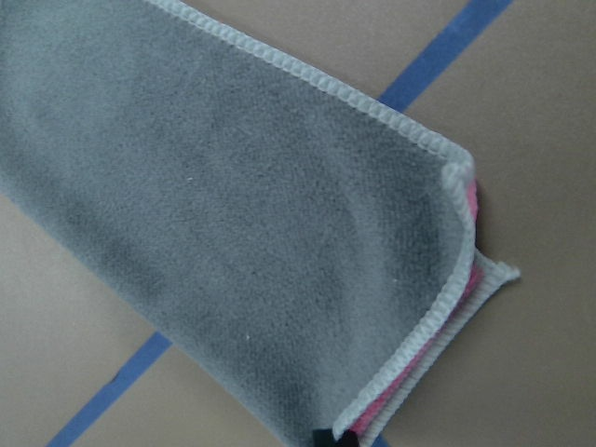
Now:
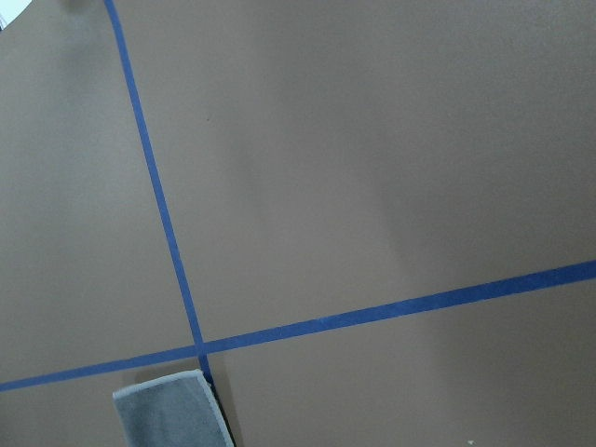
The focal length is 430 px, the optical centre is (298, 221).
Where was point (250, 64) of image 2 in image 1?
out of view
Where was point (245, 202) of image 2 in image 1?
out of view
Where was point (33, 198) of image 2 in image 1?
out of view
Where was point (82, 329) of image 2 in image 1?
[20, 374]
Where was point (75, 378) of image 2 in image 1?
out of view
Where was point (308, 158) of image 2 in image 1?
out of view
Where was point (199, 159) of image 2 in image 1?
out of view
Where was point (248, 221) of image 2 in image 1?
out of view
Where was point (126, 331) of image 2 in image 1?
[88, 332]
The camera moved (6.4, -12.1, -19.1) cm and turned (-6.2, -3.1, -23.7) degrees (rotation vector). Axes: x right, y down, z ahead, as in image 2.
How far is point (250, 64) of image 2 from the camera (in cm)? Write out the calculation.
In image 1: out of view, so can't triangulate
Estimated depth ≈ 34.3 cm
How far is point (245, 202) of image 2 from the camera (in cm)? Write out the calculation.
In image 1: out of view, so can't triangulate
Estimated depth ≈ 35.1 cm
